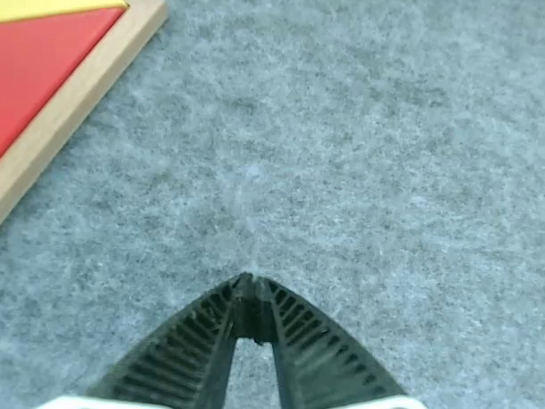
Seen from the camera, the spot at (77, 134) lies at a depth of 0.153 m.
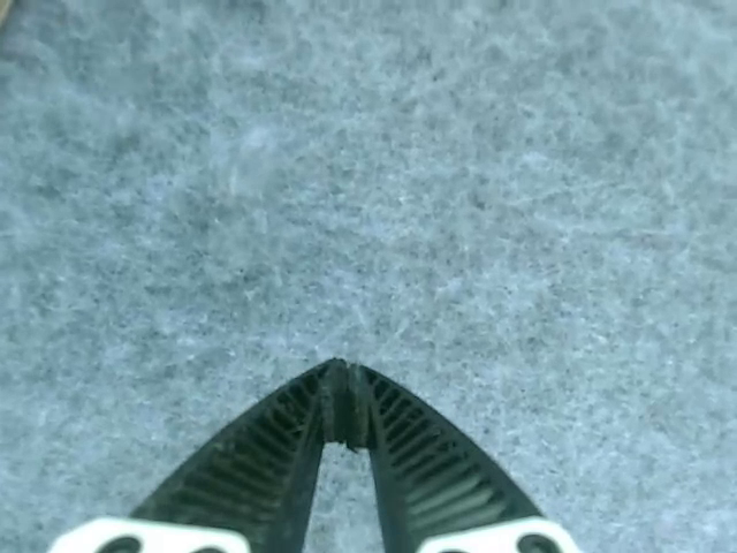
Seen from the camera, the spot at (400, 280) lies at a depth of 0.135 m.
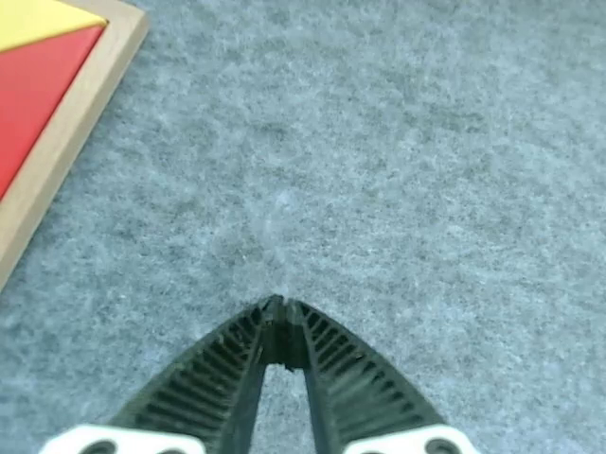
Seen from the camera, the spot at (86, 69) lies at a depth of 0.152 m.
